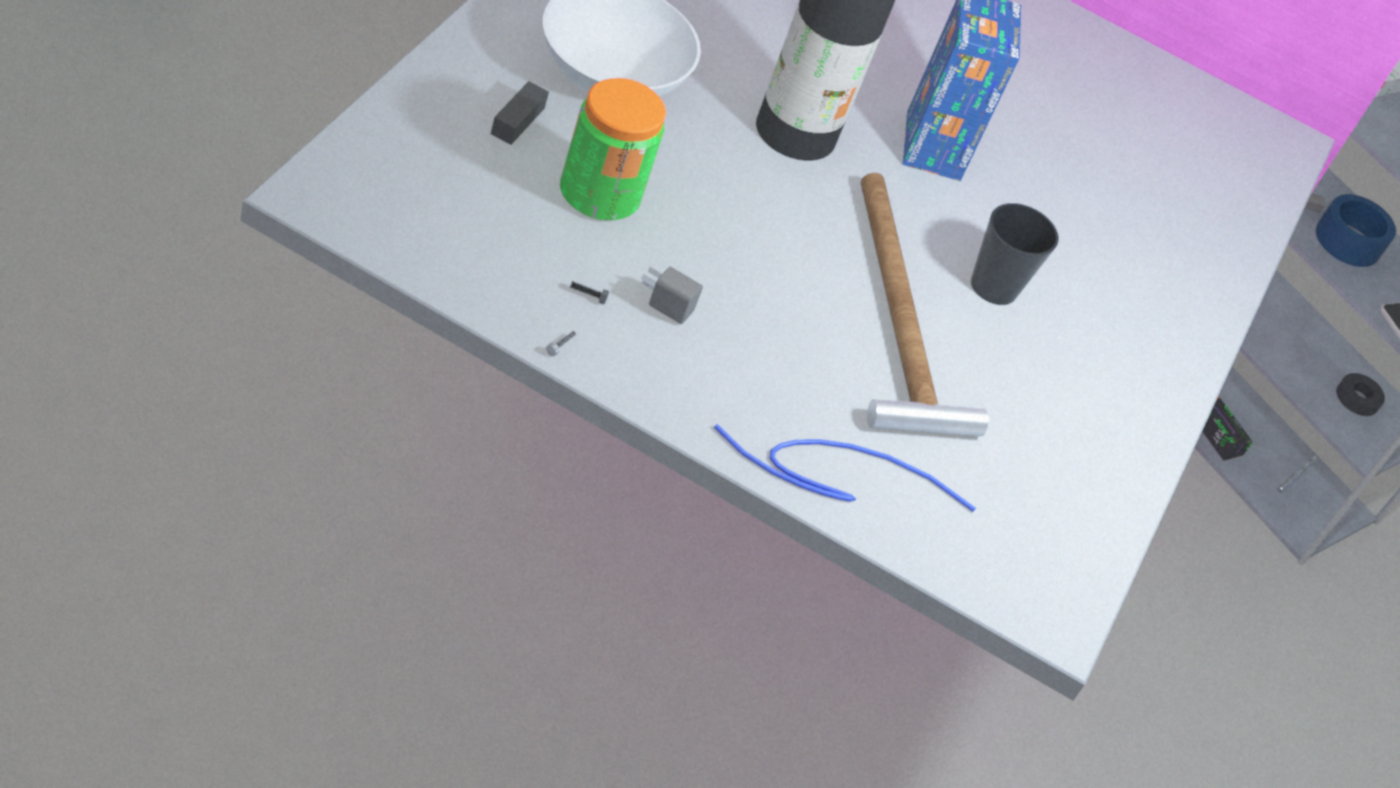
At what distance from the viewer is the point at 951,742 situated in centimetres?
279.7

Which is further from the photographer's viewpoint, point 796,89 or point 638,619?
point 638,619

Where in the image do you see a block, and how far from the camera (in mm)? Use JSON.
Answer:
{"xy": [519, 113], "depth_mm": 2023}

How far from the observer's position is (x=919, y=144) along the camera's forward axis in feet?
7.00

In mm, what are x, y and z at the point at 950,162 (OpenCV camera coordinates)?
(261, -241, 2146)

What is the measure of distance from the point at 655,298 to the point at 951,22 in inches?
17.82

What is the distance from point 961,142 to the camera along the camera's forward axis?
2.12m

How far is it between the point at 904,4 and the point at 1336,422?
3.768 ft

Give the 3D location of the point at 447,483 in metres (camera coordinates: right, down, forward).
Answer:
(-0.351, 0.124, 2.864)

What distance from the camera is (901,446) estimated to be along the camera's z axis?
1895 mm

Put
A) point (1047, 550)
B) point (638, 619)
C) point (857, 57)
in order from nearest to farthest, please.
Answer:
point (1047, 550), point (857, 57), point (638, 619)

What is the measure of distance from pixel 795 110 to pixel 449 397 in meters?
1.04

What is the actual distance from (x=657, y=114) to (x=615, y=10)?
0.903 ft

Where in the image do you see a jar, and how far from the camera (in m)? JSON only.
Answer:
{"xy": [613, 149], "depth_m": 1.912}

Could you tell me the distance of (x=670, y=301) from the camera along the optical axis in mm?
1907

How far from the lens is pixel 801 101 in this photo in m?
2.06

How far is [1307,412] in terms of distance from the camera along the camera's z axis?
10.137 feet

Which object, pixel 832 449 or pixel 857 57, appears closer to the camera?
pixel 832 449

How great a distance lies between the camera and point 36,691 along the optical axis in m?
2.50
